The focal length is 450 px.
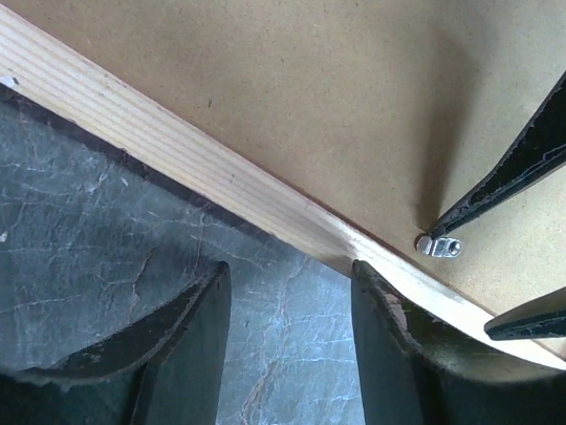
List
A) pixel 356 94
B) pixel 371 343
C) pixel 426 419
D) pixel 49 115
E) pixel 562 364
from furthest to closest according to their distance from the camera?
pixel 562 364, pixel 356 94, pixel 49 115, pixel 371 343, pixel 426 419

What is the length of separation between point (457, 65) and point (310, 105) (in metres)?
0.058

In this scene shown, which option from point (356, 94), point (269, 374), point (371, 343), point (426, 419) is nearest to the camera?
point (426, 419)

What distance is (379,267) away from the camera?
0.154 metres

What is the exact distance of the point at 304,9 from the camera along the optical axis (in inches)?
5.25

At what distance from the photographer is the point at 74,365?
7.0 cm

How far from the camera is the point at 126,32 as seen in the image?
0.386 ft

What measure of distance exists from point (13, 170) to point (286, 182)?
0.078m

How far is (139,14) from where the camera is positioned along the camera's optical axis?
11.8 cm

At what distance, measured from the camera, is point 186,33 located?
0.404ft

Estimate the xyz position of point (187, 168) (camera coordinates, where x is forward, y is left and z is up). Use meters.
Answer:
(0.122, 0.026, 0.012)

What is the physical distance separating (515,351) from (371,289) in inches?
5.15

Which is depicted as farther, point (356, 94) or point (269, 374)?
point (269, 374)

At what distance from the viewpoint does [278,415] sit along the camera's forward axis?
17.8cm

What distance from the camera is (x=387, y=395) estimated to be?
8.9cm

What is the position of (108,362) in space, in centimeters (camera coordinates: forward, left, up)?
(7.1, 2.7, -2.3)

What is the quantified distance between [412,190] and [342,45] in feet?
0.188

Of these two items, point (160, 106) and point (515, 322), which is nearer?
point (160, 106)

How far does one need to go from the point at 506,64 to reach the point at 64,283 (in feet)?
0.557

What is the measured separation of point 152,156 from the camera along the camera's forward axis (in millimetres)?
118

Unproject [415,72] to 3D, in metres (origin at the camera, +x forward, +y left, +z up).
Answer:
(0.152, -0.045, 0.047)

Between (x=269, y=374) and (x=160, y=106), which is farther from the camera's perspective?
(x=269, y=374)

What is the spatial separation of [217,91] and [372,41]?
0.053 meters
